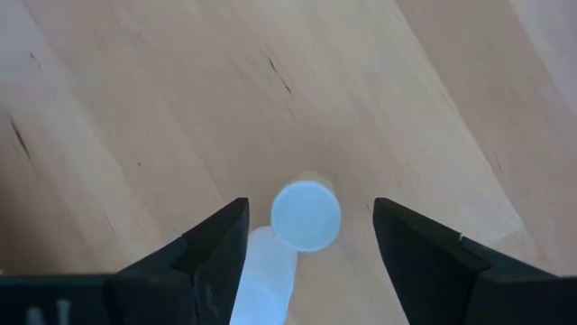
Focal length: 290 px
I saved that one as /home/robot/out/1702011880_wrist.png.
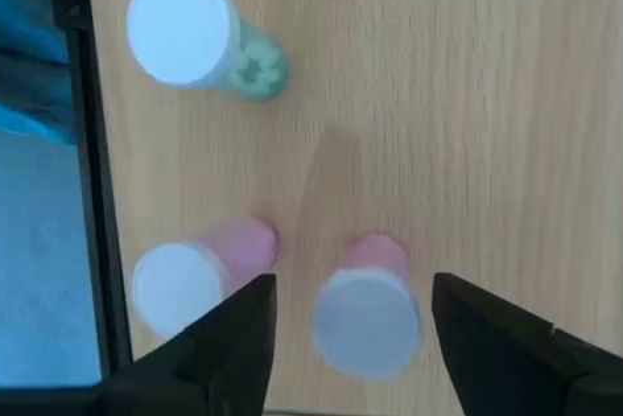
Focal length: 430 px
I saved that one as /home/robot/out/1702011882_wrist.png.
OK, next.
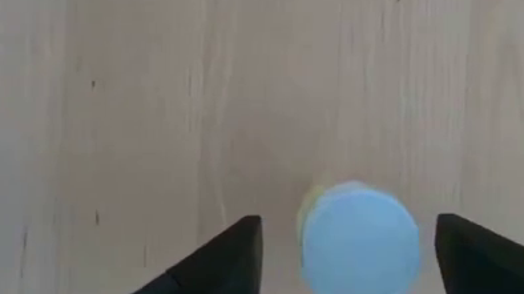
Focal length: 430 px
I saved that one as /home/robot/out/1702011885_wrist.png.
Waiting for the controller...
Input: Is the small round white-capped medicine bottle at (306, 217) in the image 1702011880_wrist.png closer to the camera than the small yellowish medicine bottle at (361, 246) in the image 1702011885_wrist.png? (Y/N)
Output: N
